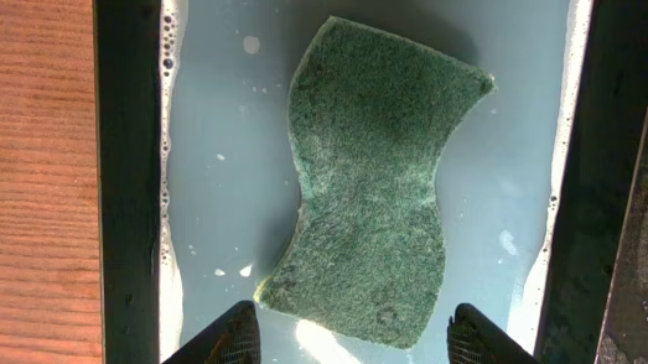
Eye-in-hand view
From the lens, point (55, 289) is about 189 millimeters away.
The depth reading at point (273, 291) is 158 millimeters.
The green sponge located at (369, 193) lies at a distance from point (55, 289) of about 149 millimeters.
